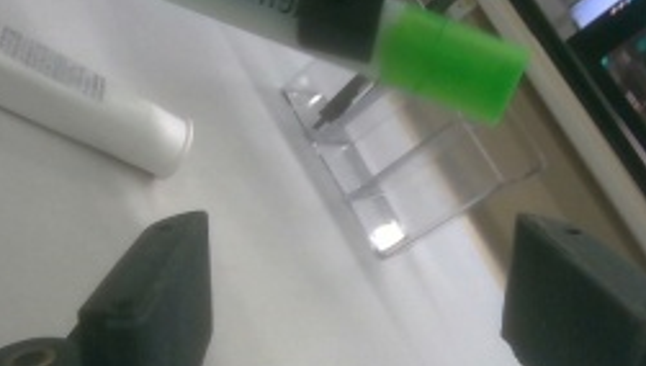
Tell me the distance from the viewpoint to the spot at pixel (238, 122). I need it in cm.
About 29.9 cm
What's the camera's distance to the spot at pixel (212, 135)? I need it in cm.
About 27.4 cm
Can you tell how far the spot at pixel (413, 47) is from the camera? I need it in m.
About 0.167 m
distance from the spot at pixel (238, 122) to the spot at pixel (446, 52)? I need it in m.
About 0.156 m
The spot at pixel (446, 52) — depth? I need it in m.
About 0.167 m
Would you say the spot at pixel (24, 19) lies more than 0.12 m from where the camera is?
Yep
